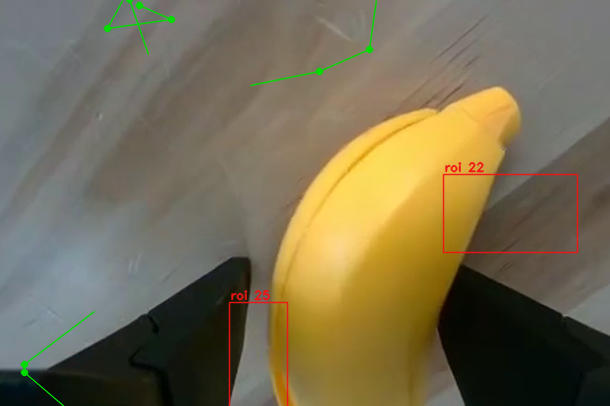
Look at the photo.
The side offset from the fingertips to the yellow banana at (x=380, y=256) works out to 0.3 centimetres to the right.
